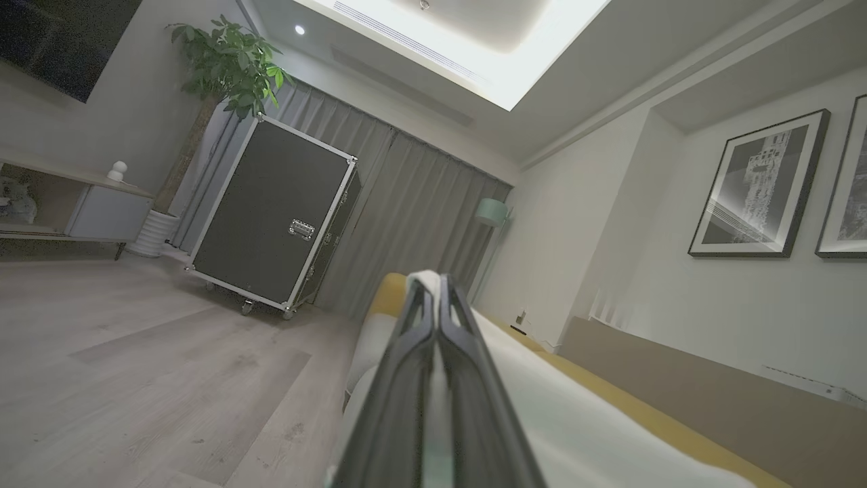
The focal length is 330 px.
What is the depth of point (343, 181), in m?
2.272
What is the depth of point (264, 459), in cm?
105.9
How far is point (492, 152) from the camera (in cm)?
356.4
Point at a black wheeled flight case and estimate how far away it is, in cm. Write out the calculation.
Pixel: (275, 217)
Edge pixels: (241, 296), (314, 138)
Size in pixels = √((314 − 241)² + (296 − 138)²) = 174 px
Physical size ≈ 115.7 cm
Distance from the camera = focal length × physical size ÷ size in pixels = 330 × 115.7 ÷ 174 = 219.4 cm
